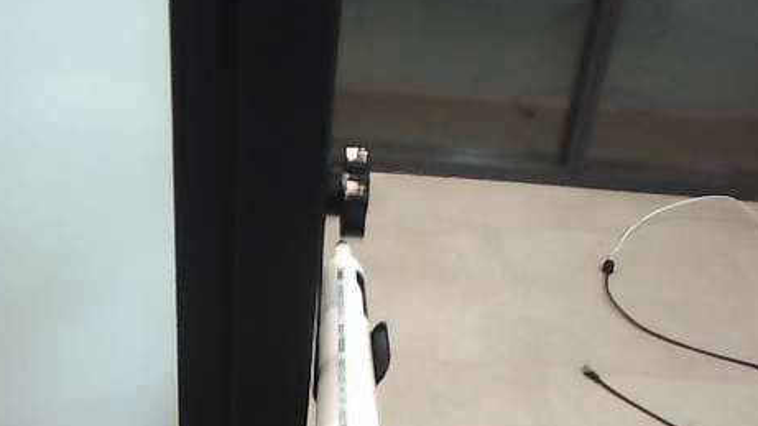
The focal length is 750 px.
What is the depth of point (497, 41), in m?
2.103
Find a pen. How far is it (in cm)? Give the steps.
Position in the image: (349, 400)
Opposite edges: (316, 406), (375, 406)
Size in pixels = 375 - 316 = 59 px
Real size ≈ 1.4 cm
Distance from the camera = focal length · real size / size in pixels = 750 · 1.4 / 59 = 17.8 cm
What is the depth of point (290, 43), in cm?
14.8
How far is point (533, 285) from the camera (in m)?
1.807
